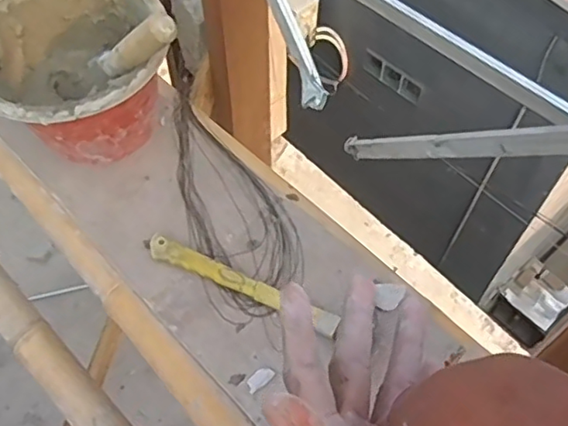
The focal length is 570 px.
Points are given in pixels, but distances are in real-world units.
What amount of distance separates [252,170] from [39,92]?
30.6 cm

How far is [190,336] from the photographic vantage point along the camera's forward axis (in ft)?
2.096

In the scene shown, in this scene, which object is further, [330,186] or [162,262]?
[330,186]

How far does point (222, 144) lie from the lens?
778 millimetres

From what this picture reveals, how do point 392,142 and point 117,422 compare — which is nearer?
point 117,422

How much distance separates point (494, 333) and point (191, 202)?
77.64 inches

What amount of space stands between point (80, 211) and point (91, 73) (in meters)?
0.187

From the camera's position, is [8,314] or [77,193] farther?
[8,314]

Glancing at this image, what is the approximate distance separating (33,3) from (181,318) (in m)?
0.447

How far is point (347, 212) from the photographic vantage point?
2.713m

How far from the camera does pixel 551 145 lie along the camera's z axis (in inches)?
24.27

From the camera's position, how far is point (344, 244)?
2.279ft

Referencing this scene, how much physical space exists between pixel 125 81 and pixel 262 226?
233 mm

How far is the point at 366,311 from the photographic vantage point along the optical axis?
0.317 m

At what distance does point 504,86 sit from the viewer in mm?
792

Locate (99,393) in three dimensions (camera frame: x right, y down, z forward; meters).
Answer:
(-0.250, 0.243, 0.774)

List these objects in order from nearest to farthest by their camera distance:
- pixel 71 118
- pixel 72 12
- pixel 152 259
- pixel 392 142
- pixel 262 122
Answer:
pixel 71 118
pixel 152 259
pixel 72 12
pixel 392 142
pixel 262 122

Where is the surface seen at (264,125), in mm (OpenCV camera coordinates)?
(-48, -216, 1410)

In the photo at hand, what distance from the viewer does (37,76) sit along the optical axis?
76.0 cm

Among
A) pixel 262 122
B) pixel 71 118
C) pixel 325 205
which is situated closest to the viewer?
pixel 71 118

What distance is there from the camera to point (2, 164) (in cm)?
79.7

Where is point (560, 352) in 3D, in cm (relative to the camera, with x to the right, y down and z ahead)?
(39.2, 19.8, 82.0)

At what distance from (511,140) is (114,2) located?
1.716ft
